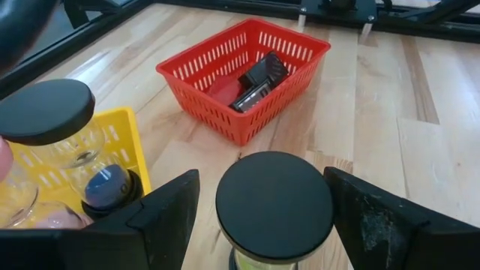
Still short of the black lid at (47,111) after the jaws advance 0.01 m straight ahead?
yes
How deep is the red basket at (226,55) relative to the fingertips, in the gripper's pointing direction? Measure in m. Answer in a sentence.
The red basket is 0.217 m ahead.
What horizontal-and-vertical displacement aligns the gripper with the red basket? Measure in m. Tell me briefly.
Roughly 0.030 m to the left and 0.049 m up.
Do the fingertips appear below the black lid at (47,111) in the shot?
Yes.
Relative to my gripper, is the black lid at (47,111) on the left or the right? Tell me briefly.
From what I can see, left.
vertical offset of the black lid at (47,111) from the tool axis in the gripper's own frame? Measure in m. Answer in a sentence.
It's 0.026 m up.
